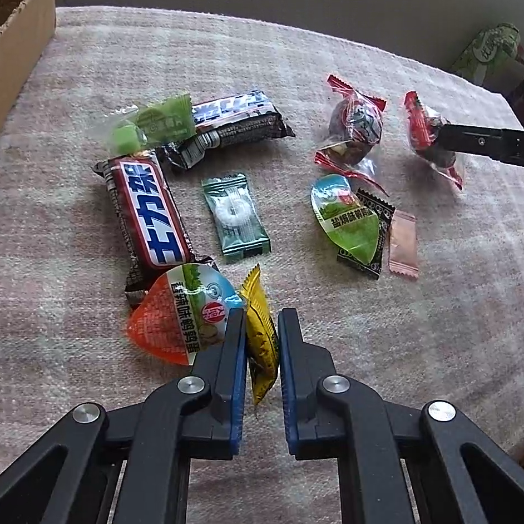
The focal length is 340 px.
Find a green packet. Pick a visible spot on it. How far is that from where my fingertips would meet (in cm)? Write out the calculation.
Where the fingertips would meet: pixel (261, 321), depth ≈ 13.1 cm
Green packet: pixel (351, 226), depth ≈ 17.8 cm
Forward = object depth - fingertip depth = 17.8 - 13.1 = 4.7 cm
Right of the fingertips ≈ 4.7 cm
Down from the fingertips ≈ -3.8 cm
Distance = √(forward² + right² + down²) = √(4.7² + 4.7² + (-3.8)²) = 7.7 cm
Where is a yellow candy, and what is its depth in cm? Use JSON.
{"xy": [261, 331], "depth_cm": 10.8}
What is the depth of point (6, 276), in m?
0.127
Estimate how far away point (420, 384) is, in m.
0.165
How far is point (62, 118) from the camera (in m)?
0.174
